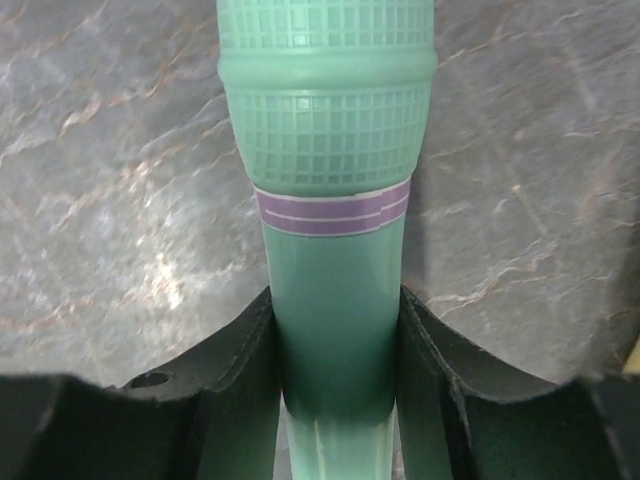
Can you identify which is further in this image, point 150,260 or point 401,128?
point 150,260

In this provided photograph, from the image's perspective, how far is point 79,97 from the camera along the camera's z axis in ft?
0.453

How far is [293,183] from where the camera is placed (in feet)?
0.298

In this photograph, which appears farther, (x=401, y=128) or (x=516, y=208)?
(x=516, y=208)

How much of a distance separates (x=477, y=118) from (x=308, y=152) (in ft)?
0.249

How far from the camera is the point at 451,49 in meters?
0.134

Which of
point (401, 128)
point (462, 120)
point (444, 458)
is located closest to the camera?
point (444, 458)

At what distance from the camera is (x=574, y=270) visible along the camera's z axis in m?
0.152

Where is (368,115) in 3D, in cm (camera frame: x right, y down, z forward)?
(0.9, -2.3, 8.5)

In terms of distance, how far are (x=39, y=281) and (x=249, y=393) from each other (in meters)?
0.107

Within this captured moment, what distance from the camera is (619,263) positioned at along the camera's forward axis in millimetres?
151

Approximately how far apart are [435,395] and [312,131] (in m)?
0.052

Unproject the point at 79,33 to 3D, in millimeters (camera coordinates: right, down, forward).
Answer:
(-69, -60, 133)

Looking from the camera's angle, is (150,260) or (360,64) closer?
(360,64)

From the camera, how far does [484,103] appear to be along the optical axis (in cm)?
13.8

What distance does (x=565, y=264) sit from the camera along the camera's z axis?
0.151 metres

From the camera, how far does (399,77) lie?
85 mm

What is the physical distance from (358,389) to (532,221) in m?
0.082

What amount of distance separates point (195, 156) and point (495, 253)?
103mm

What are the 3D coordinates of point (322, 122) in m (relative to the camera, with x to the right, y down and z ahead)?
(0.001, -0.022, 0.084)

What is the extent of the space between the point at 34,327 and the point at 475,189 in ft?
0.510

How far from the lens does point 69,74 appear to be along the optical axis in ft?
0.447

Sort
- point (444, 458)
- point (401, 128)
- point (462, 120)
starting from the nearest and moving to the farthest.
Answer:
point (444, 458) < point (401, 128) < point (462, 120)
